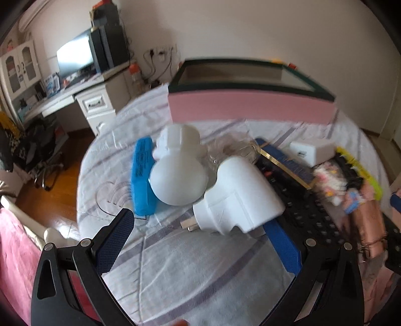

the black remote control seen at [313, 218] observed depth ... 94 millimetres
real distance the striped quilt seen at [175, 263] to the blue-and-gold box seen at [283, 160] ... 124 millimetres
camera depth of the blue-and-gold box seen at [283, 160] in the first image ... 125 millimetres
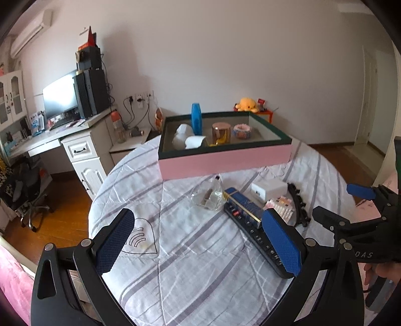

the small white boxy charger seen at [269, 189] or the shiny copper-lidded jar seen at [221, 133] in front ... The small white boxy charger
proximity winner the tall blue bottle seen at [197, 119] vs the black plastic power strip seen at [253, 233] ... The black plastic power strip
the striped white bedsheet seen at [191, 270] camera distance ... 143 millimetres
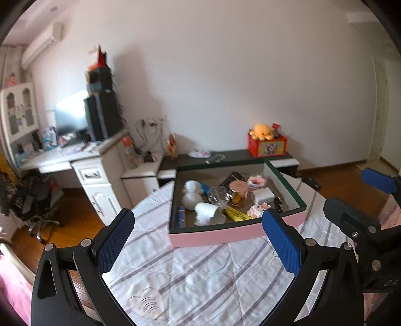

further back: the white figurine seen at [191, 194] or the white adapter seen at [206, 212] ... The white figurine
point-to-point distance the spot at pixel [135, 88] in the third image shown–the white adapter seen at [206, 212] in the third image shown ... 1261 millimetres
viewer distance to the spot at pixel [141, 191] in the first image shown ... 130 millimetres
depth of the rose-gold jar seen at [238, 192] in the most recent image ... 325 millimetres
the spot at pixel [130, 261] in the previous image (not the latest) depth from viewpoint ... 152 millimetres
